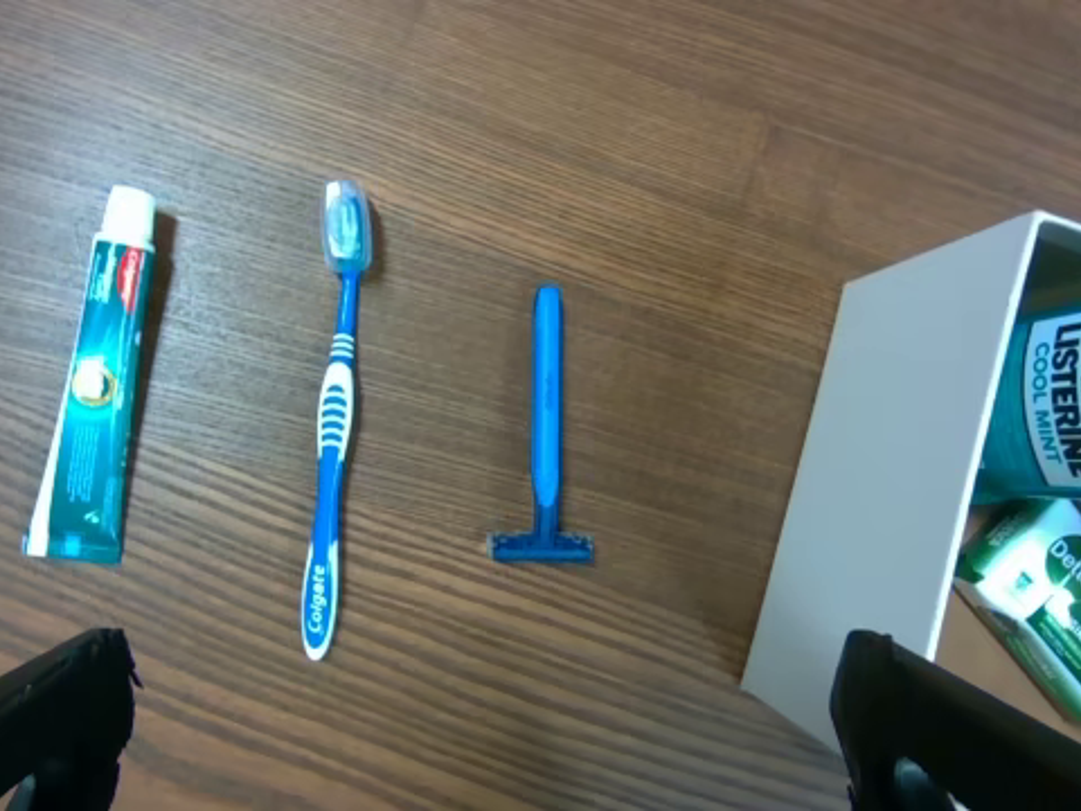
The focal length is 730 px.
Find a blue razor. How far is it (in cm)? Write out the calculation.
Location: (543, 544)
Opposite edges: (542, 289), (542, 562)
Apparent span = 562 − 289 = 273 px
True span ≈ 11.1 cm
Distance = focal length × true span / apparent span = 730 × 11.1 / 273 = 29.7 cm
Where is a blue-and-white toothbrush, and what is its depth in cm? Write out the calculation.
Location: (343, 210)
Opposite edges: (324, 652), (349, 180)
Apparent span = √((349 − 324)² + (652 − 180)²) = 473 px
True span ≈ 18.6 cm
Distance = focal length × true span / apparent span = 730 × 18.6 / 473 = 28.7 cm
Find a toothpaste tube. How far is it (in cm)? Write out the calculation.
Location: (73, 532)
Opposite edges: (70, 557), (110, 190)
Apparent span = √((110 − 70)² + (557 − 190)²) = 369 px
True span ≈ 14.2 cm
Distance = focal length × true span / apparent span = 730 × 14.2 / 369 = 28.1 cm
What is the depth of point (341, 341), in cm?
29.5
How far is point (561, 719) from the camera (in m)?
0.30
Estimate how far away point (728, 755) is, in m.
0.31
